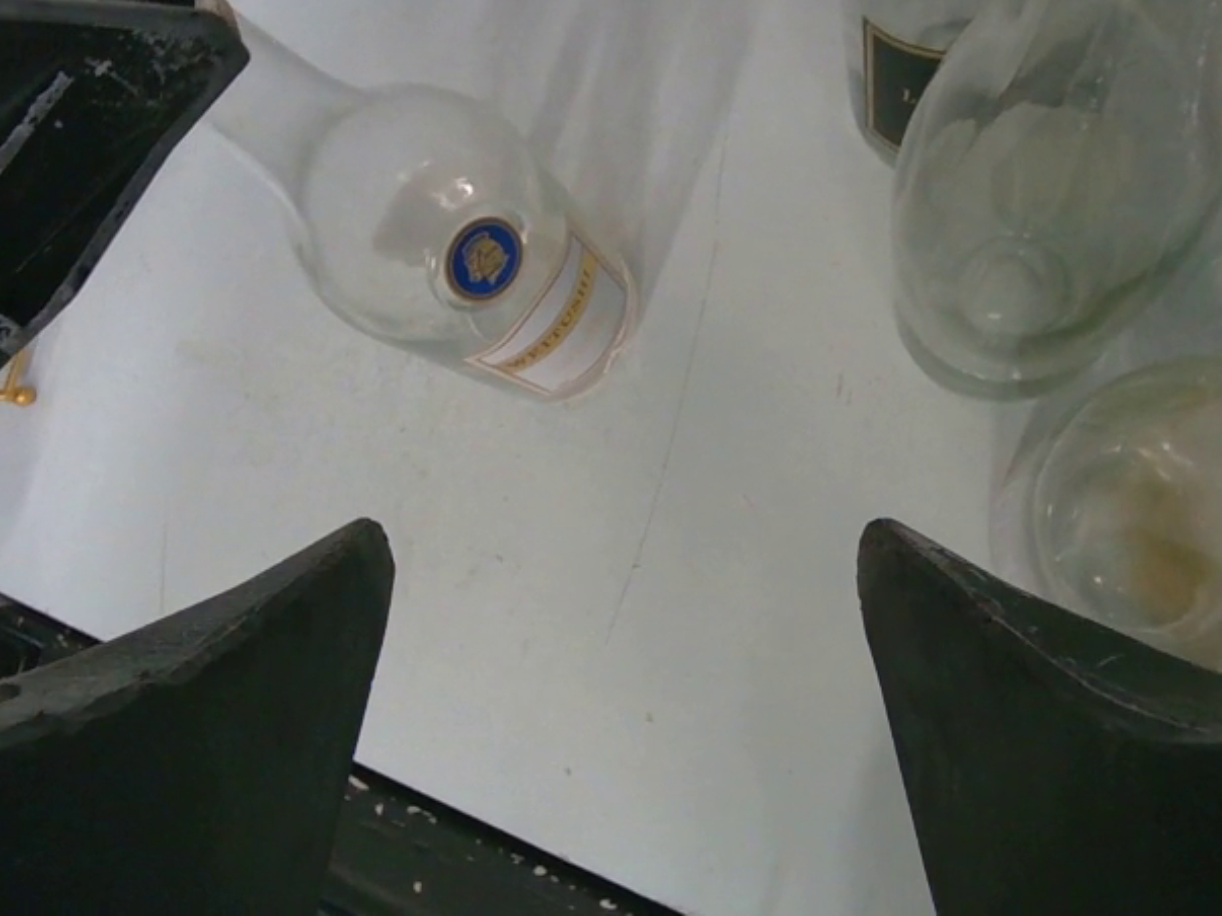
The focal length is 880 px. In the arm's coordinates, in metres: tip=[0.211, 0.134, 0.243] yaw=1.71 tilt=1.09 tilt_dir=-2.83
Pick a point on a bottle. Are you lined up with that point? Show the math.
Bottle: pixel (1073, 144)
Going straight down, the gripper lands at: (798, 566)
Gap right in the picture ~ 0.087 m
Gap up in the picture ~ 0.087 m
Picture right, in the arm's axes = (cos(yaw), sin(yaw)) = (cos(1.71), sin(1.71)) = (-0.139, 0.990)
Picture up, in the arm's axes = (-sin(yaw), cos(yaw)) = (-0.990, -0.139)
Move = gap right * picture right + gap up * picture up = 0.087 * (-0.139, 0.990) + 0.087 * (-0.990, -0.139) = (-0.098, 0.074) m
Target = tip + move = (0.211, 0.134) + (-0.098, 0.074) = (0.113, 0.208) m
Distance to move = sqrt((-0.098)**2 + 0.074**2) = 0.123 m
Lined up (within 0.02 m)? 0.123 >= 0.02, so no
